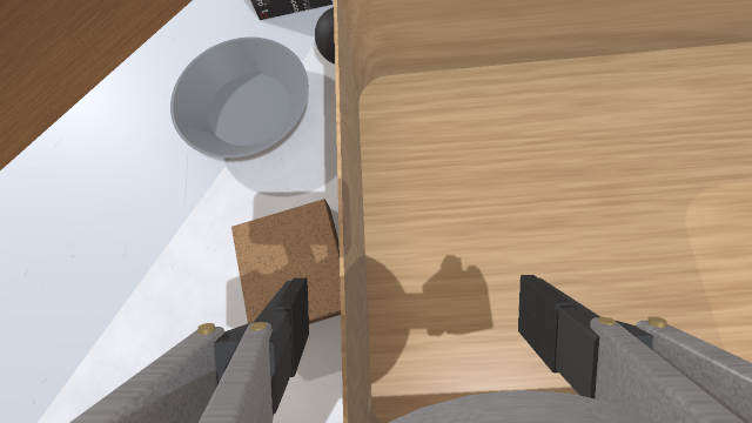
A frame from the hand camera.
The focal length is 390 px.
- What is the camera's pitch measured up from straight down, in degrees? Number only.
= 19
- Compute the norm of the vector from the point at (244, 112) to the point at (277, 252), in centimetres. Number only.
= 12.8
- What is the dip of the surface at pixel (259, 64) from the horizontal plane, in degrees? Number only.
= 46
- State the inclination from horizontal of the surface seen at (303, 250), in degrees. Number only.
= 0
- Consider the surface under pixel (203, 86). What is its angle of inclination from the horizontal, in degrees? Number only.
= 47
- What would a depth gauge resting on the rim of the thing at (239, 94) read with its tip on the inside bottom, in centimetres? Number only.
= 1.9
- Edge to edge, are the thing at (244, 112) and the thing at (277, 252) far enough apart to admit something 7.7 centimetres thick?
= Nope
